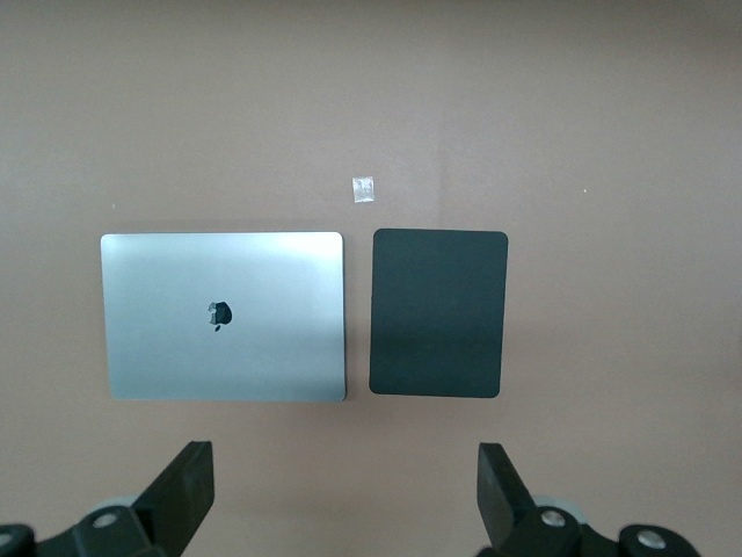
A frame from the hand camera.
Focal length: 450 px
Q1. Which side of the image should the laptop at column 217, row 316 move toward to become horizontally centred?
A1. right

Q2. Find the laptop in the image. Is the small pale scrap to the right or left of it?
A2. right

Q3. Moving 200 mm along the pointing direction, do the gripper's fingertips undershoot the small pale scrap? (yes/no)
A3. yes

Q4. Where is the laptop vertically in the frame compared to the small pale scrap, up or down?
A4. down

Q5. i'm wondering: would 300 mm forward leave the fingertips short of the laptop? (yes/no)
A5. yes

